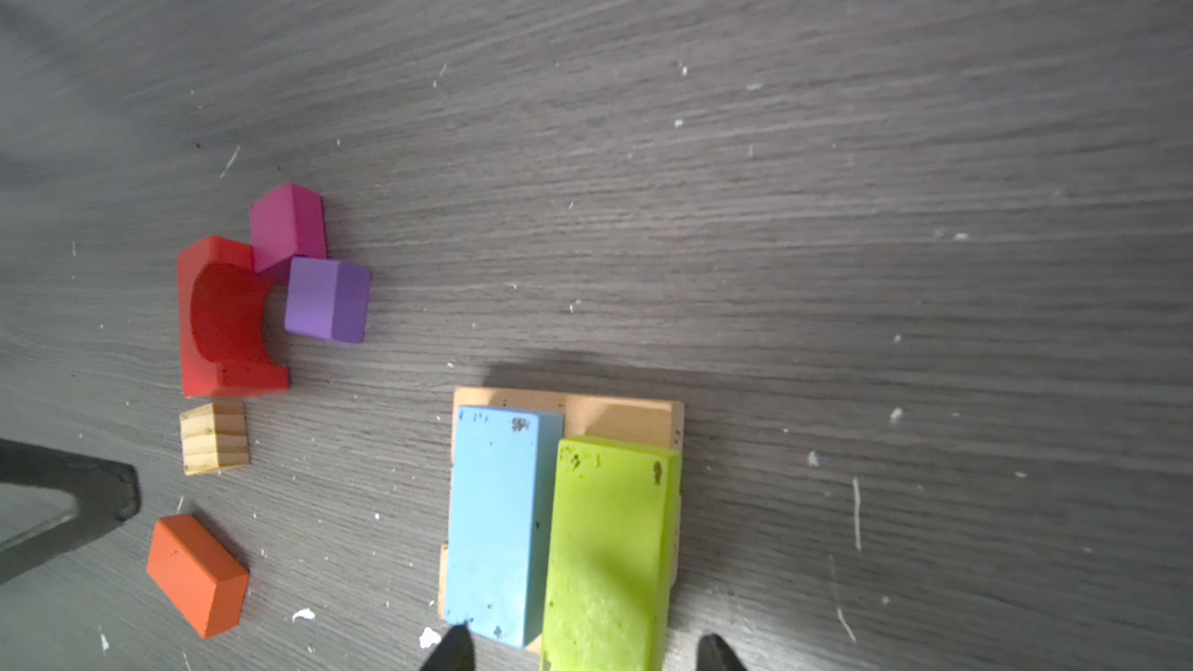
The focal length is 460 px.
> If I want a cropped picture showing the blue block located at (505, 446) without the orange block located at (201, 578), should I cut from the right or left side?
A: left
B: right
A
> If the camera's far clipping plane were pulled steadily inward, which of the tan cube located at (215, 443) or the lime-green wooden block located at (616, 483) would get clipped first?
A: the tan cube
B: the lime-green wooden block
A
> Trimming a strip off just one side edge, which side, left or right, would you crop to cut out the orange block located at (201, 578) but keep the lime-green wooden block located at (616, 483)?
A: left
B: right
A
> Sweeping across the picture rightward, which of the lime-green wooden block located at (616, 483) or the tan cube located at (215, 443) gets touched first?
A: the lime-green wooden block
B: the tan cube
B
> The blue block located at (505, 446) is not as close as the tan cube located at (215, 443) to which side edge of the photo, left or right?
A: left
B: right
A
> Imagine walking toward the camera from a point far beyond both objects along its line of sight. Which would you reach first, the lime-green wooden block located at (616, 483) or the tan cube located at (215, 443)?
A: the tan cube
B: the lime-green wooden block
A
